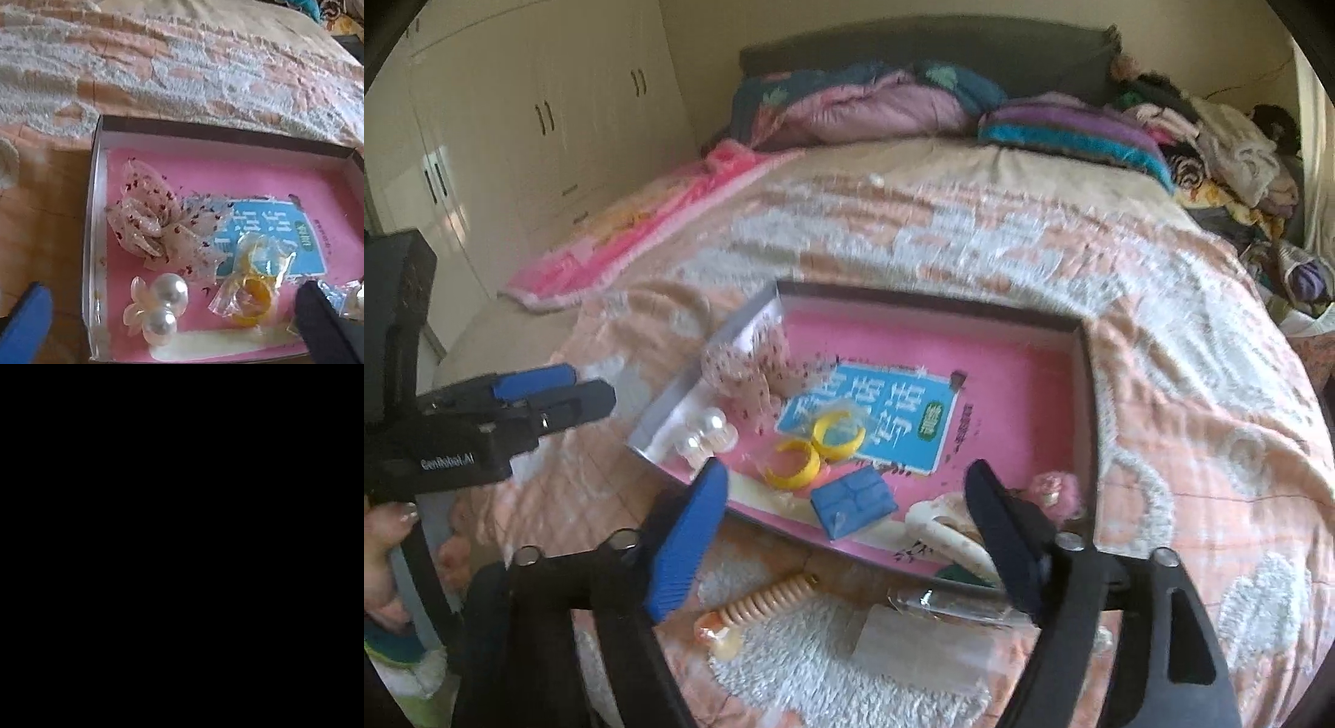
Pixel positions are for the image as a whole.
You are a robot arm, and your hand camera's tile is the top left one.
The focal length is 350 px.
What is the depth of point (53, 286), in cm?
22.6
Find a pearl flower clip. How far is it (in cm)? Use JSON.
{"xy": [157, 309], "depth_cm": 19.8}
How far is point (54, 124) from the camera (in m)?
0.344
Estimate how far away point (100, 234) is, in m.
0.263
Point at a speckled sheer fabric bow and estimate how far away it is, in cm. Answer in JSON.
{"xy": [160, 221], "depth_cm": 25.2}
